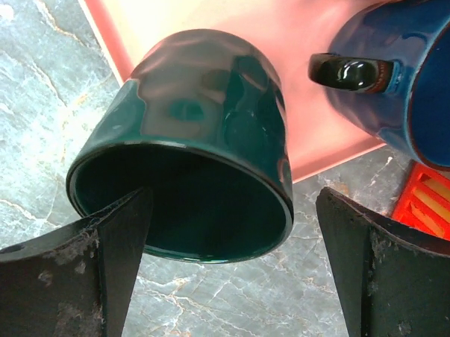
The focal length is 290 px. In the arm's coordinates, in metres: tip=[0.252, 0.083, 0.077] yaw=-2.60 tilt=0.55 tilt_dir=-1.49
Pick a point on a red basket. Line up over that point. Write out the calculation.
Red basket: at (436, 204)
Where the gripper would land: (209, 148)
Offset right in the picture ≈ 0.175 m
Offset up in the picture ≈ -0.051 m
Picture right, in the arm's axes = (cos(yaw), sin(yaw)) = (cos(-2.60), sin(-2.60)) = (-0.857, -0.516)
Picture up, in the arm's axes = (-sin(yaw), cos(yaw)) = (0.516, -0.857)
Move = offset right · picture right + offset up · picture up = 0.175 · (-0.857, -0.516) + (-0.051) · (0.516, -0.857) = (-0.176, -0.047) m
New position = tip + move = (0.252, 0.083) + (-0.176, -0.047) = (0.076, 0.036) m
Length of the move = √((-0.176)² + (-0.047)²) = 0.182 m
Lined up before moving (within 0.02 m)? 0.182 ≥ 0.02, so no
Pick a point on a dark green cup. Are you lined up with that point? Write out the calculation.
Dark green cup: at (191, 130)
Where the gripper would land: (209, 148)
Offset right in the picture ≈ -0.022 m
Offset up in the picture ≈ 0.046 m
Picture right, in the arm's axes = (cos(yaw), sin(yaw)) = (cos(-2.60), sin(-2.60)) = (-0.857, -0.516)
Picture up, in the arm's axes = (-sin(yaw), cos(yaw)) = (0.516, -0.857)
Move = offset right · picture right + offset up · picture up = -0.022 · (-0.857, -0.516) + 0.046 · (0.516, -0.857) = (0.043, -0.028) m
New position = tip + move = (0.252, 0.083) + (0.043, -0.028) = (0.295, 0.055) m
Length of the move = √(0.043² + (-0.028)²) = 0.051 m
Lined up (within 0.02 m)? 0.051 ≥ 0.02, so no
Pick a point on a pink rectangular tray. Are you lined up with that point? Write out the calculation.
Pink rectangular tray: at (289, 18)
Where the gripper would land: (209, 148)
Offset right in the picture ≈ 0.053 m
Offset up in the picture ≈ 0.085 m
Picture right, in the arm's axes = (cos(yaw), sin(yaw)) = (cos(-2.60), sin(-2.60)) = (-0.857, -0.516)
Picture up, in the arm's axes = (-sin(yaw), cos(yaw)) = (0.516, -0.857)
Move = offset right · picture right + offset up · picture up = 0.053 · (-0.857, -0.516) + 0.085 · (0.516, -0.857) = (-0.002, -0.100) m
New position = tip + move = (0.252, 0.083) + (-0.002, -0.100) = (0.250, -0.017) m
Length of the move = √((-0.002)² + (-0.100)²) = 0.100 m
Lined up (within 0.02 m)? 0.100 ≥ 0.02, so no
